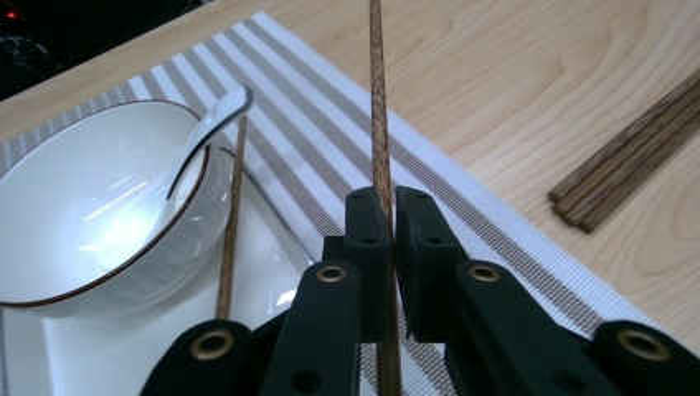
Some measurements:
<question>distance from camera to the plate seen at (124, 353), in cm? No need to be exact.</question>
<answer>about 19 centimeters</answer>
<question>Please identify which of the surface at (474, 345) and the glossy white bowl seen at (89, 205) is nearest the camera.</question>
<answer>the surface at (474, 345)</answer>
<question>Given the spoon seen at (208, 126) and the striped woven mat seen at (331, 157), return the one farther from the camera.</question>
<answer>the striped woven mat</answer>
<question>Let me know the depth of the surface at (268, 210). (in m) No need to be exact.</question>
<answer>about 0.22 meters</answer>
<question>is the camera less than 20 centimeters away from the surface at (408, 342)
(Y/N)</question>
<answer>Y</answer>
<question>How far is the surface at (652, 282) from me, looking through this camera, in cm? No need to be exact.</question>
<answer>about 17 centimeters</answer>
